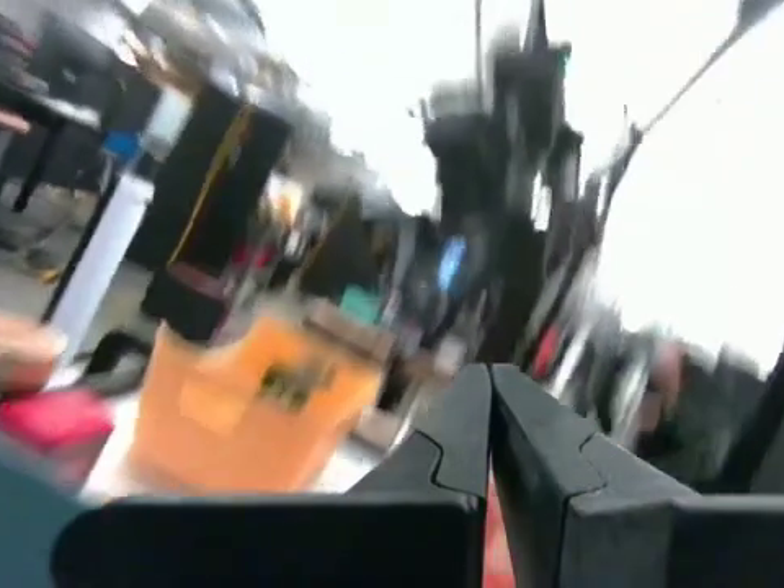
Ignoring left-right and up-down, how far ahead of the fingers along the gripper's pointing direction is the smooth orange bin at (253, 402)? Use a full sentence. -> The approach depth from the fingertips to the smooth orange bin at (253, 402) is about 11.4 in.
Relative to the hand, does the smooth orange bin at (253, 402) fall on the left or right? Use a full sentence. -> Relative to the end effector, the smooth orange bin at (253, 402) falls on the left.
